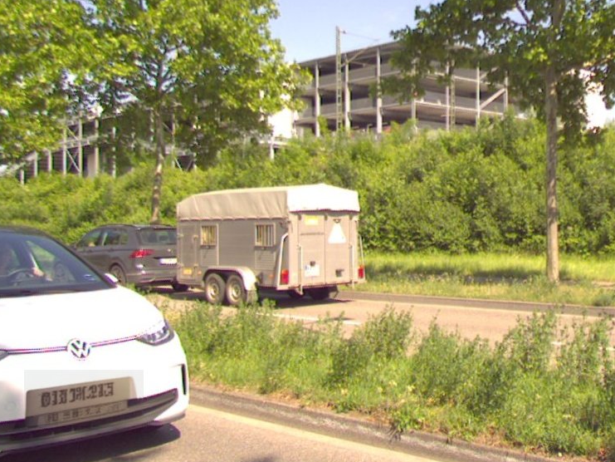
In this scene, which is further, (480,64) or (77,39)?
(77,39)

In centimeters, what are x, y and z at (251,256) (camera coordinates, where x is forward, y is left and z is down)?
(1598, 101, 45)

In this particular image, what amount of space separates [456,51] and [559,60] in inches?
107

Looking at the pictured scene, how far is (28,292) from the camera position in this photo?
6.48 m

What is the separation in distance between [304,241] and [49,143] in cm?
2762

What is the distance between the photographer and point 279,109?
25253 mm

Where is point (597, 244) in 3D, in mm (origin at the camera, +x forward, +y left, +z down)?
(26644, -9700, 457)

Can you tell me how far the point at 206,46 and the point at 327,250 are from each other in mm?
12296

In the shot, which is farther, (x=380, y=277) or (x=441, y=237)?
(x=441, y=237)

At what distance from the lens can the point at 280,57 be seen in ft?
87.3

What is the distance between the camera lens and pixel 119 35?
27.9m

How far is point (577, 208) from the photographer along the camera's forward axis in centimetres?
2804

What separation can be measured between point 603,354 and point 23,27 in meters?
20.8

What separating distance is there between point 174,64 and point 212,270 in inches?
425

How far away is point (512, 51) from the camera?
18387 mm

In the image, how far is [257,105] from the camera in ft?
81.0

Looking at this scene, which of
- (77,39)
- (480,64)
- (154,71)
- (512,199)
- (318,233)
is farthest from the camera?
(512,199)

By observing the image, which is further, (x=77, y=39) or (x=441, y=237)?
(x=441, y=237)

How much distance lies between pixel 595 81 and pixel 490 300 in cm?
640

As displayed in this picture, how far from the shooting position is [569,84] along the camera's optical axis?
18.2 metres

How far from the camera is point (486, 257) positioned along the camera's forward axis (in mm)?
29223

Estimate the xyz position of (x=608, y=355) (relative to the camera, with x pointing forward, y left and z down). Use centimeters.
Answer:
(918, -346, 140)

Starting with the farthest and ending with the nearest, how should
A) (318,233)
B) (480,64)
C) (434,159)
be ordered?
(434,159)
(480,64)
(318,233)
